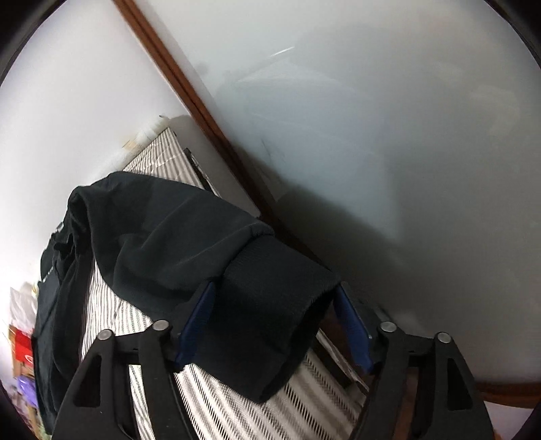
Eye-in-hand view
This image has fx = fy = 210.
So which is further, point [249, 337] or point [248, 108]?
Point [248, 108]

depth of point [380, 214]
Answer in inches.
About 8.3 in

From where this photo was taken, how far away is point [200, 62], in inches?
About 11.1 in

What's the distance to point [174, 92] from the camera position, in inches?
About 17.2 in

